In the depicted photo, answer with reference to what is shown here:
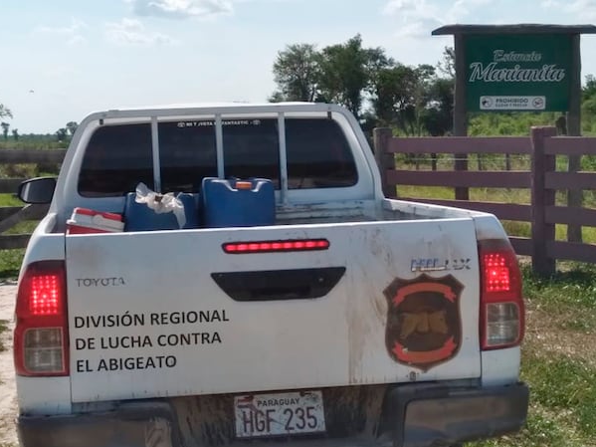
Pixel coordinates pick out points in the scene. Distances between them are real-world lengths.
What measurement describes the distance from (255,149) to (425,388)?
2288 mm

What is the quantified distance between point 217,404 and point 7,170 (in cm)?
2423

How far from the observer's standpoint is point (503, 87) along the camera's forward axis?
1284cm

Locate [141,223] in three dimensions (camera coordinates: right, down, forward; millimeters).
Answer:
(-829, 0, 5359)

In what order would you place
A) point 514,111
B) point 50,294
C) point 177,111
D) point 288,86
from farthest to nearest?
point 288,86 → point 514,111 → point 177,111 → point 50,294

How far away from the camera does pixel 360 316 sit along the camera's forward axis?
4.05m

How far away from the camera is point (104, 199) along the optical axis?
5745 millimetres

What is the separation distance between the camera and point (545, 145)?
10217 millimetres

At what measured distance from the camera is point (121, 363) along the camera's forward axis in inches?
156

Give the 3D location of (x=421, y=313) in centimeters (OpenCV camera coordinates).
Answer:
(50, 36, 409)

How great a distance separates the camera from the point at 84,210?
4930mm

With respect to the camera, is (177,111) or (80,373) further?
(177,111)

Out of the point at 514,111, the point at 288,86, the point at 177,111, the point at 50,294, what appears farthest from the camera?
the point at 288,86

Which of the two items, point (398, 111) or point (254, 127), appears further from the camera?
point (398, 111)

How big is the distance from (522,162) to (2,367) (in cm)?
1549

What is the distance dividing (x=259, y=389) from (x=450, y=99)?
28.2m

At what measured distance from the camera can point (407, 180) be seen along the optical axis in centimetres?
1250

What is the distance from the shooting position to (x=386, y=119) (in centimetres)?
2712

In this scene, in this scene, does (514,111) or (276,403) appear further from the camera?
(514,111)

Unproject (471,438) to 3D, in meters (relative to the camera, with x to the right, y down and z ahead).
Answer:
(0.71, 0.88, 4.16)

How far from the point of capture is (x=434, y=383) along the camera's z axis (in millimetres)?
4161

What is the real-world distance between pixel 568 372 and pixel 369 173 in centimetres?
210

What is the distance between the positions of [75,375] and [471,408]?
1.59m
